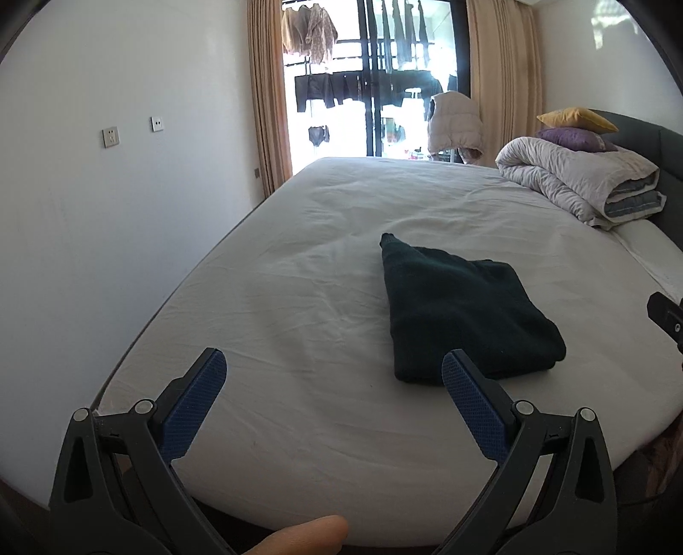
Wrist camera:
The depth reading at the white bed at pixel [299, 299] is 465 mm.
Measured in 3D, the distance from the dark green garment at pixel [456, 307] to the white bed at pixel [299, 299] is 262 mm.
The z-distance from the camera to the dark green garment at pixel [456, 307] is 356 mm.
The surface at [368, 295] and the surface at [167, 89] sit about 1572 mm from each other.
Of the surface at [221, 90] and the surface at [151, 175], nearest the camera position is the surface at [151, 175].
